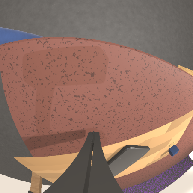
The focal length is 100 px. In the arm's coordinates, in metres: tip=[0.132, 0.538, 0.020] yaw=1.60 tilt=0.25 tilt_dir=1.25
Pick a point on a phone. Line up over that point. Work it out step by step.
Phone: at (126, 158)
Where the gripper would land: (93, 130)
Error right in the picture ≈ 0.055 m
Error up in the picture ≈ -0.084 m
Picture right, in the arm's axes = (cos(yaw), sin(yaw)) = (cos(1.60), sin(1.60)) = (-0.029, 1.000)
Picture up, in the arm's axes = (-sin(yaw), cos(yaw)) = (-1.000, -0.029)
Move = error right * picture right + error up * picture up = 0.055 * (-0.029, 1.000) + (-0.084) * (-1.000, -0.029) = (0.082, 0.057) m
New position = tip + move = (0.132, 0.538) + (0.082, 0.057) = (0.214, 0.595) m
Distance to move = sqrt(0.082^2 + 0.057^2) = 0.100 m
Lined up before moving (within 0.02 m)? 0.100 >= 0.02, so no
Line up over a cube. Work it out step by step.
Cube: at (173, 150)
Where the gripper would land: (93, 130)
Error right in the picture ≈ 0.235 m
Error up in the picture ≈ -0.160 m
Picture right, in the arm's axes = (cos(yaw), sin(yaw)) = (cos(1.60), sin(1.60)) = (-0.029, 1.000)
Picture up, in the arm's axes = (-sin(yaw), cos(yaw)) = (-1.000, -0.029)
Move = error right * picture right + error up * picture up = 0.235 * (-0.029, 1.000) + (-0.160) * (-1.000, -0.029) = (0.153, 0.240) m
New position = tip + move = (0.132, 0.538) + (0.153, 0.240) = (0.285, 0.778) m
Distance to move = sqrt(0.153^2 + 0.240^2) = 0.285 m
Lined up before moving (within 0.02 m)? 0.285 >= 0.02, so no
